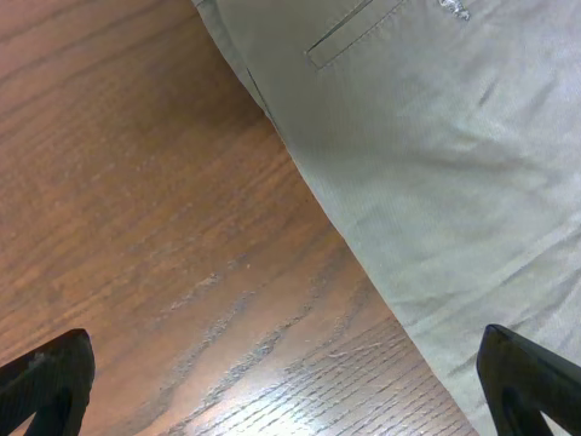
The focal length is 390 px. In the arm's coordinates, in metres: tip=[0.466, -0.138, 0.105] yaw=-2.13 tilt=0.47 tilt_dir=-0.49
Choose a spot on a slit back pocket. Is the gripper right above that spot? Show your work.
Slit back pocket: at (346, 29)
Spot straight below the gripper: (290, 292)
Offset right in the image ≈ 0.028 m
Offset up in the image ≈ 0.129 m
Image right, in the arm's axes = (cos(yaw), sin(yaw)) = (cos(-2.13), sin(-2.13)) = (-0.531, -0.848)
Image up, in the arm's axes = (-sin(yaw), cos(yaw)) = (0.848, -0.531)
Move = offset right × image right + offset up × image up = 0.028 × (-0.531, -0.848) + 0.129 × (0.848, -0.531) = (0.095, -0.092) m
Goal = tip + move = (0.466, -0.138) + (0.095, -0.092) = (0.561, -0.230) m
Distance to move = √(0.095² + (-0.092)²) = 0.132 m
Lined up (within 0.02 m)? 0.132 ≥ 0.02, so no
